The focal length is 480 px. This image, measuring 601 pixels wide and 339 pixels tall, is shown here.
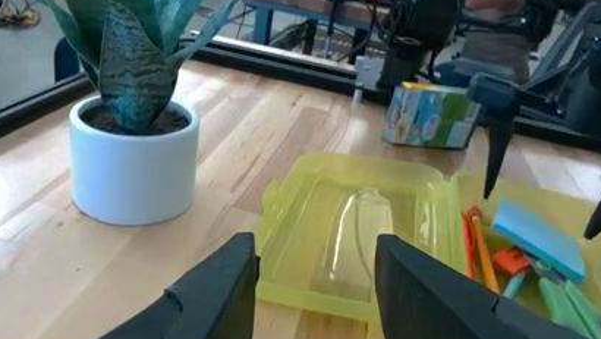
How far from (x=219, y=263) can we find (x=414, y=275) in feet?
0.12

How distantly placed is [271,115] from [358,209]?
0.22 m

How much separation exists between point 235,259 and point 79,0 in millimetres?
246

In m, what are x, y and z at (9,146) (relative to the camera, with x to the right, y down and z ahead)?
(-0.271, -0.022, 0.427)

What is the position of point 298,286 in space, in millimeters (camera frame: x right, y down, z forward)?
(-2, 82, 332)

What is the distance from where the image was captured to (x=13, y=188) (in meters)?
0.37

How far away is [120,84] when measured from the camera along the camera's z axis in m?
0.32

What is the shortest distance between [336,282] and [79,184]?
0.20 metres

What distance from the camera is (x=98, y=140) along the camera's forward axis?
324 mm

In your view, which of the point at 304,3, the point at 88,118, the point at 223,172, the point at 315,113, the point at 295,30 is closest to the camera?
the point at 88,118

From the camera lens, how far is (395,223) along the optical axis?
426 mm

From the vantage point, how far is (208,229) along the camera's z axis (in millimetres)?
371

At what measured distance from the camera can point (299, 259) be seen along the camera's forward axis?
1.177 ft

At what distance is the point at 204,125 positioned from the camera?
548mm

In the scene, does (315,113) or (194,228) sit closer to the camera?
(194,228)

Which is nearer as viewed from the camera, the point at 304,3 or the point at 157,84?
the point at 157,84

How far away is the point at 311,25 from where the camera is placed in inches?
73.17

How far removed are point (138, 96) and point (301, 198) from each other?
17.7 centimetres

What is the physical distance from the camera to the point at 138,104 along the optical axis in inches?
13.11

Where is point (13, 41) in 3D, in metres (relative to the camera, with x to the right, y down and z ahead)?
(-1.930, -0.858, 3.101)

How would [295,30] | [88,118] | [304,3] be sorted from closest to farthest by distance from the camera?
1. [88,118]
2. [304,3]
3. [295,30]

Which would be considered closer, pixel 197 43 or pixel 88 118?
pixel 197 43

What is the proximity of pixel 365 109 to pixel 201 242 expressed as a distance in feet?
1.32
